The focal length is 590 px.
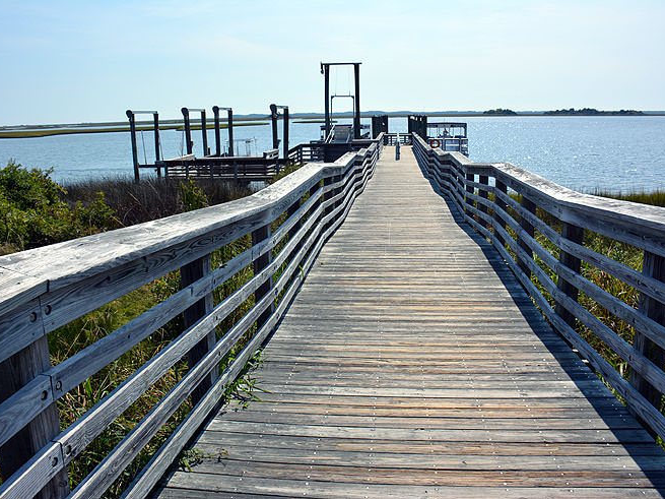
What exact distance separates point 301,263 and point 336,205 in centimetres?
384

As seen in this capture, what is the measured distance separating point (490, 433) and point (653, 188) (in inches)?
1367

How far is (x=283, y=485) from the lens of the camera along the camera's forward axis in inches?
113

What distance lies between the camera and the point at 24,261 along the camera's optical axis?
80.0 inches

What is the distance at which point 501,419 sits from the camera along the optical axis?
346 cm

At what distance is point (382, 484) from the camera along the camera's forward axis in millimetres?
2867

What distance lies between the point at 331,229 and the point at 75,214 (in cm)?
581

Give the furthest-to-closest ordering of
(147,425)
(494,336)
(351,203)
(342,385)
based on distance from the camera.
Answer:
(351,203) > (494,336) > (342,385) > (147,425)

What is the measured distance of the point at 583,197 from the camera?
14.7 feet

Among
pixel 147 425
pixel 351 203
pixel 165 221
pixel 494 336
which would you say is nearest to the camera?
pixel 147 425

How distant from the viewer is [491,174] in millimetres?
8307

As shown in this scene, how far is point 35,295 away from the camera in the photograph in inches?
71.3

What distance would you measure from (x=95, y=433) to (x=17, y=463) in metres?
0.36

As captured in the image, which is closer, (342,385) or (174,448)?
(174,448)

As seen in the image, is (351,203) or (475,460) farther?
(351,203)

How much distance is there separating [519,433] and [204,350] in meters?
1.83

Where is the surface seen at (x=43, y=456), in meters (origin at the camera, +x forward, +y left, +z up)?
(1.86, 0.91, -0.65)

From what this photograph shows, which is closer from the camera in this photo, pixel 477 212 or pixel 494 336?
pixel 494 336

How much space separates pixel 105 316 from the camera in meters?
5.30

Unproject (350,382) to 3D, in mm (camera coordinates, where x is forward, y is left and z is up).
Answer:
(4001, -124, -899)

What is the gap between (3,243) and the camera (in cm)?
961

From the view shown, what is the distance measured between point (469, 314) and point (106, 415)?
147 inches

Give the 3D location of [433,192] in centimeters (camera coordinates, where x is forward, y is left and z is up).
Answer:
(1456, -247, 140)
